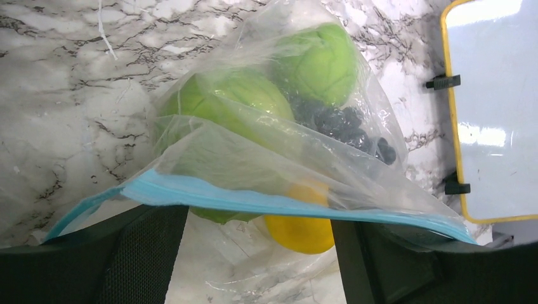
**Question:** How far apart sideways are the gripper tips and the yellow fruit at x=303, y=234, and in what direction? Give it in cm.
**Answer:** That's 3.2 cm to the right.

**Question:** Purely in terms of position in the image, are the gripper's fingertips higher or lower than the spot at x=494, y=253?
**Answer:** In the image, the gripper's fingertips appear higher than the spot at x=494, y=253.

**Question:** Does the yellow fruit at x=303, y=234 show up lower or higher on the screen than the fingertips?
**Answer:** The yellow fruit at x=303, y=234 is lower in the image.

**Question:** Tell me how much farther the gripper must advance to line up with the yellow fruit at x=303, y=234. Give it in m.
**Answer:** 0.008 m along the approach axis.

